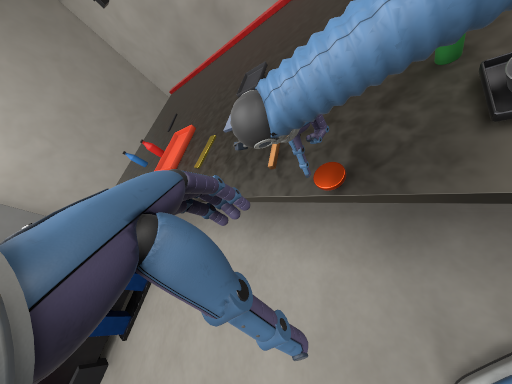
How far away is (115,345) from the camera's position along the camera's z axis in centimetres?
240.3

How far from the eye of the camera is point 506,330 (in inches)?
31.58

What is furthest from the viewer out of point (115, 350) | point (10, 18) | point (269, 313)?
point (10, 18)

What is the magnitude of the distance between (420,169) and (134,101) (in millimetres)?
4826

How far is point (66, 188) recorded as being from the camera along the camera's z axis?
3.04 metres

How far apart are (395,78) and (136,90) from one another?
186.78 inches

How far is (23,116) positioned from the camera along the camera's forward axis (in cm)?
272.1

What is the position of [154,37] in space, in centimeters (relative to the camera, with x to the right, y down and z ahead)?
(-173.5, -264.0, 316.4)

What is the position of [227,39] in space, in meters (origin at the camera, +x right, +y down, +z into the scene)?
(-0.443, -2.372, 2.880)

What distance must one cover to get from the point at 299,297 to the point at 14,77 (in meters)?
4.70

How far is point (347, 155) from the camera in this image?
564 millimetres

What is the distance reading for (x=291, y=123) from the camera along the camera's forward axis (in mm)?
246

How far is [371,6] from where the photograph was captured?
16.5cm

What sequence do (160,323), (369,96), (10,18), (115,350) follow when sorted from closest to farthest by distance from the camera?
1. (369,96)
2. (160,323)
3. (115,350)
4. (10,18)

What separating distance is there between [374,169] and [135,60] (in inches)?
193.81

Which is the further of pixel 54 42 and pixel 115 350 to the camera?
pixel 54 42

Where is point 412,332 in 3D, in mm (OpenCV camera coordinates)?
(809, 727, 957)

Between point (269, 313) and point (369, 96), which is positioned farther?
point (369, 96)

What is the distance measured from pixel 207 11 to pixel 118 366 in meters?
4.72

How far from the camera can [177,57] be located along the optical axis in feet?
11.12

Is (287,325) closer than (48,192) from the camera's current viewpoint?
Yes

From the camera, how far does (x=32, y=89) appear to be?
2795mm

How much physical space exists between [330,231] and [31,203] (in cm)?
413.4
